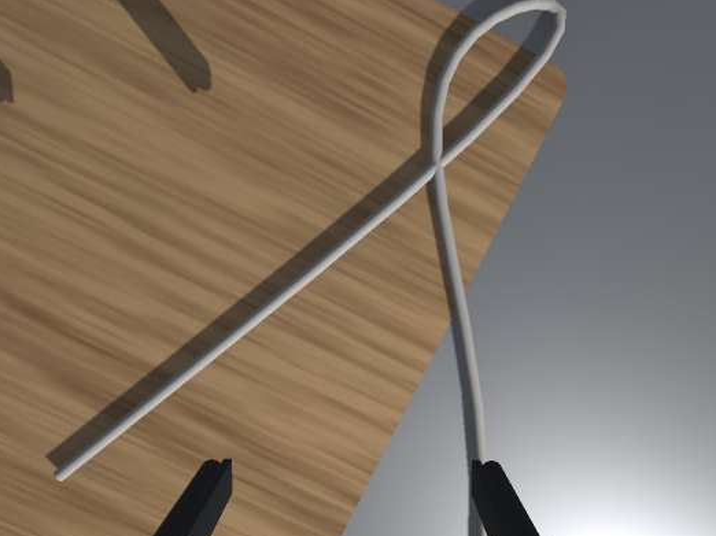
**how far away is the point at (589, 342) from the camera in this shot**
Somewhere near 20.6 cm.

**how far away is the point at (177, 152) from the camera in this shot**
Somewhere near 19.9 cm.

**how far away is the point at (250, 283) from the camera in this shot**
Somewhere near 20.1 cm.

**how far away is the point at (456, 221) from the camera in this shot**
Somewhere near 20.3 cm.

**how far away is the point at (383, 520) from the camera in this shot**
Somewhere near 20.6 cm.

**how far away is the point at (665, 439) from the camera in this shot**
Somewhere near 20.8 cm.

